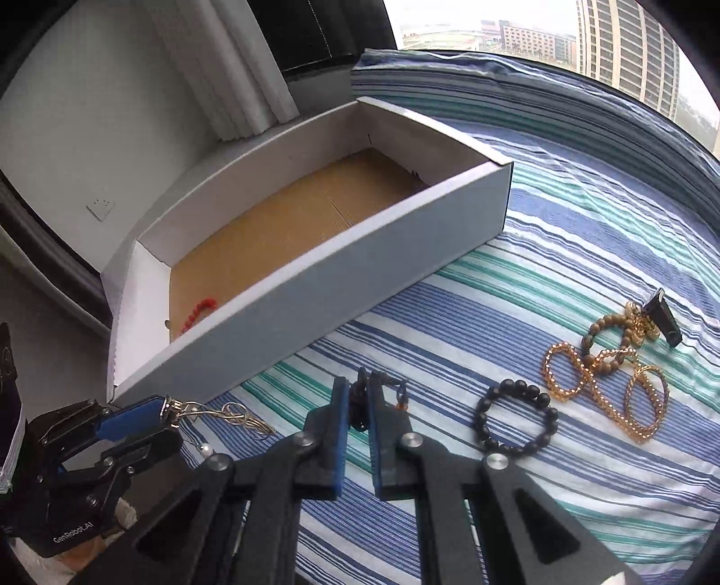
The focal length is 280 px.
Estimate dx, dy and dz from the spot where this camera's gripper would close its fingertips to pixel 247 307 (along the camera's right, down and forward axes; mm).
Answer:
(-86, -39, 74)

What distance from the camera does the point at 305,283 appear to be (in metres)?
0.214

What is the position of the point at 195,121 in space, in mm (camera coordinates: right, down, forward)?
(-588, -692, 705)

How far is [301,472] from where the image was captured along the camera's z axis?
0.063 metres

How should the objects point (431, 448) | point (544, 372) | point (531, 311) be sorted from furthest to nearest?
1. point (531, 311)
2. point (544, 372)
3. point (431, 448)

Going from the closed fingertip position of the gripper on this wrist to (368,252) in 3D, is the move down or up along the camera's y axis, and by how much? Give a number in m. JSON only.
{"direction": "up", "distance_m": 0.083}

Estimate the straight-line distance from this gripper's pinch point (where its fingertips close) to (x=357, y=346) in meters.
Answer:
0.141

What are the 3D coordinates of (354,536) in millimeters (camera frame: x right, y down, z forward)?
(-2, 195, 181)

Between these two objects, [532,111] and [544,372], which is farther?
[532,111]

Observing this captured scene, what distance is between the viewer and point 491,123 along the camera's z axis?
16.61 inches

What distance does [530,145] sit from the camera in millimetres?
362

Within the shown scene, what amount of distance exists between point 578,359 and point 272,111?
3.031 feet

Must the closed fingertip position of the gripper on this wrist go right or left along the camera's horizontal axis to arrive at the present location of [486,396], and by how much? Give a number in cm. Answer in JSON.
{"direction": "right", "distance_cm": 11.0}

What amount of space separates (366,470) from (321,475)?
0.577 ft

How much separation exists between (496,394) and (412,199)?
0.179m

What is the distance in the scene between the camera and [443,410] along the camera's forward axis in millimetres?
220

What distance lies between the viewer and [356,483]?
206 mm

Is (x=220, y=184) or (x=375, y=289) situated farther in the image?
(x=220, y=184)

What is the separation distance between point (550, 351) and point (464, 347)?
0.088 metres

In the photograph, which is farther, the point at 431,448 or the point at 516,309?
the point at 516,309

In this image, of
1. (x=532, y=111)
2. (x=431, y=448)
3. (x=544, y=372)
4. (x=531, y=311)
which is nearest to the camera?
(x=431, y=448)

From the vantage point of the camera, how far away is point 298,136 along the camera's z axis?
0.383 metres

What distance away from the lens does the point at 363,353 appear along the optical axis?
266mm

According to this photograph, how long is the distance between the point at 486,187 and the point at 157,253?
51.5 centimetres

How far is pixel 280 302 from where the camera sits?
21.7 cm

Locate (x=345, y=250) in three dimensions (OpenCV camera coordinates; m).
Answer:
(-0.008, -0.046, 0.207)

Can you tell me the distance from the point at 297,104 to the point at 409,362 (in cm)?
82.6
